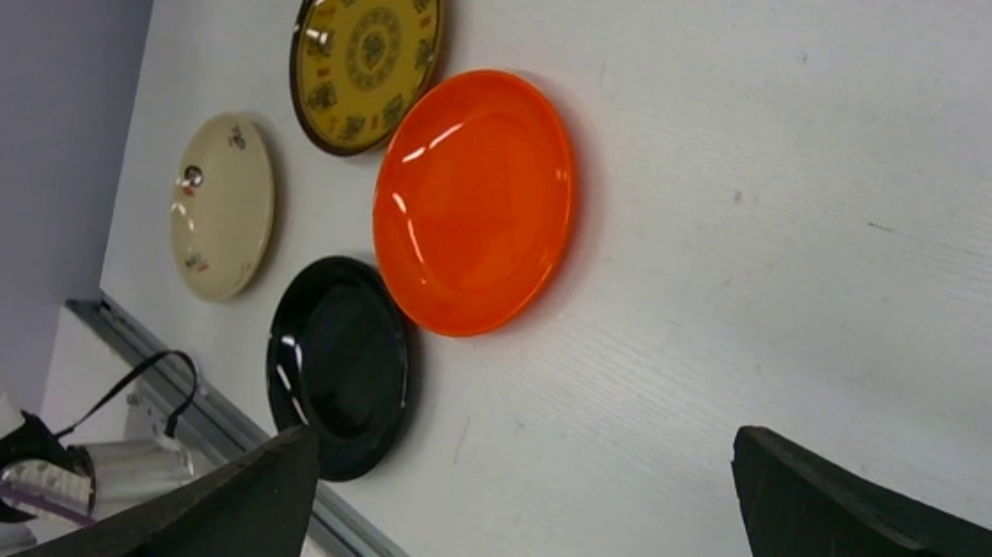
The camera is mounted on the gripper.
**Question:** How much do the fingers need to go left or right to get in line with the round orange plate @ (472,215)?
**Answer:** 1.1 inches left, roughly.

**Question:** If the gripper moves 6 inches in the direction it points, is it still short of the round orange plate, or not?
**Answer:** Yep

